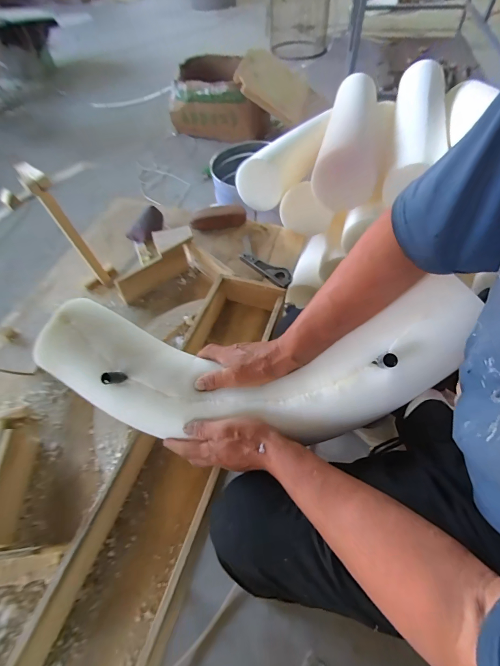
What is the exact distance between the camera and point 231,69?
1.977 meters

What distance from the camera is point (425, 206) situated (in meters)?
0.317

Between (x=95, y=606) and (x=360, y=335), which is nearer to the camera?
(x=360, y=335)

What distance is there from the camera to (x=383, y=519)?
308mm

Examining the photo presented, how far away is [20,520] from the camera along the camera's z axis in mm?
521

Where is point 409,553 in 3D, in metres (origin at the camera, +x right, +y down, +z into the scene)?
(0.137, 0.189, 0.281)

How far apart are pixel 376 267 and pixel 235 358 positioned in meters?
0.212

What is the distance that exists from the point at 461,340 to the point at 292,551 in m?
0.298

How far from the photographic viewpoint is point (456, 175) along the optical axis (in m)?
0.283

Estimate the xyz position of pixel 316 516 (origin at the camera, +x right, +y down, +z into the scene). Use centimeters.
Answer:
(6.8, 18.7, 33.3)

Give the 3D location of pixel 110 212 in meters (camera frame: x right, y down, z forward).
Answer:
(-0.407, -0.351, 0.953)

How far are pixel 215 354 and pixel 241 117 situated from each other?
6.073 feet

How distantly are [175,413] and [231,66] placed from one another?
7.488 feet

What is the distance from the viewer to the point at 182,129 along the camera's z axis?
192.3 centimetres

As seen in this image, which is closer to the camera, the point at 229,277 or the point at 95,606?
the point at 95,606

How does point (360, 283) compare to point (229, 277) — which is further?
point (229, 277)

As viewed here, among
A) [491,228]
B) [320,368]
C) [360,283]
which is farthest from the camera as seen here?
[320,368]

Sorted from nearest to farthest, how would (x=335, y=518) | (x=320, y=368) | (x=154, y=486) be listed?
1. (x=335, y=518)
2. (x=320, y=368)
3. (x=154, y=486)

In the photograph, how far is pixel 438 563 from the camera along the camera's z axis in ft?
0.888

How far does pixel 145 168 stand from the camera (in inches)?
69.94

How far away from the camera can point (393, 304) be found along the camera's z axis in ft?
1.325

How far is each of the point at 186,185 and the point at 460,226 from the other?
1625 mm

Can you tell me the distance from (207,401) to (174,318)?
0.269 meters
